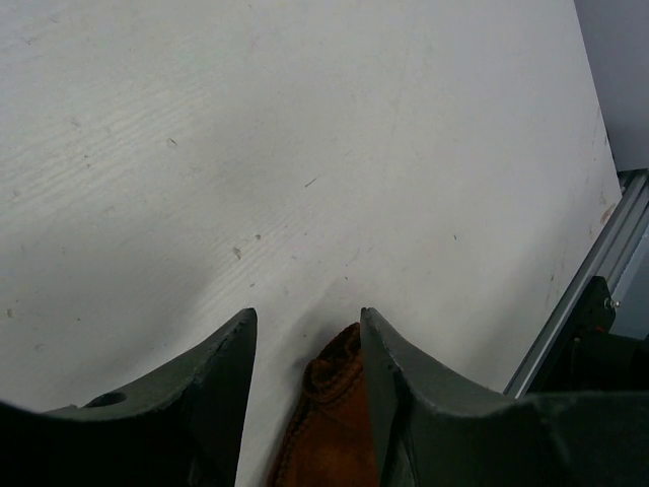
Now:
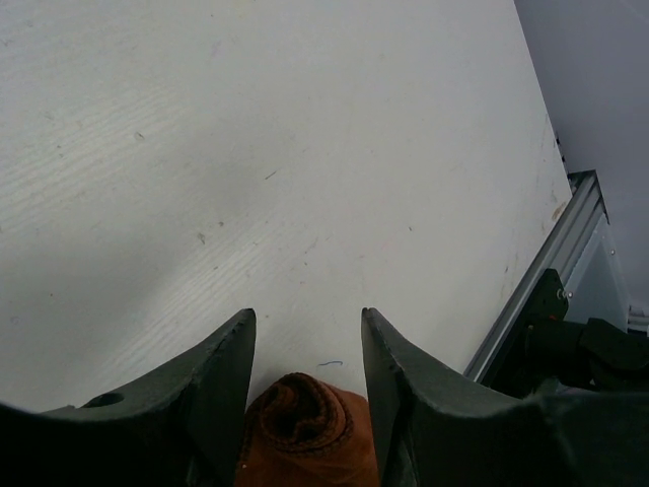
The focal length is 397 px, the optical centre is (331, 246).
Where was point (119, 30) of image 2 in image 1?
[150, 24]
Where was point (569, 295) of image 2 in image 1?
[616, 304]
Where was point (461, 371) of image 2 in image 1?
[503, 387]
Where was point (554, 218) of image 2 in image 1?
[602, 221]
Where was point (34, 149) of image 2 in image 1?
[60, 160]
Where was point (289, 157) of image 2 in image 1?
[331, 162]
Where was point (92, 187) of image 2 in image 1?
[122, 200]
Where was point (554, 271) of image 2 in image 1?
[602, 278]
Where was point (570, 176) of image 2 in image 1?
[619, 174]
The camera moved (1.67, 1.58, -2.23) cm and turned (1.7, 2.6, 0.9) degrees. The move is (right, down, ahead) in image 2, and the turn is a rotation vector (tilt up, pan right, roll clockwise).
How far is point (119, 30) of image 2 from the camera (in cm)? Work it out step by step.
Same point in image 1: (150, 24)
Lens distortion: small
Corrected for the turn = (150, 24) rotated by (-1.7, -2.6, -0.9) degrees = (127, 38)
Disparity in x = 127 - 119 = 8 px, too small to triangulate
Depth by eye ≈ 20.8 cm
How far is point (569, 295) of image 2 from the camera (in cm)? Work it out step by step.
Same point in image 1: (616, 304)
Lens distortion: small
Corrected for the turn = (616, 304) rotated by (-1.7, -2.6, -0.9) degrees = (592, 310)
Disparity in x = 592 - 569 = 23 px
Pixels from centre = 592 - 331 = 261 px
Depth = (focal length * move right - pixels from centre * move ahead) / disparity = (397 * 1.67 - 261 * (-2.23)) / 23 = (662.99 - (-582.03)) / 23 = 1245.02 / 23 = 54.1 cm
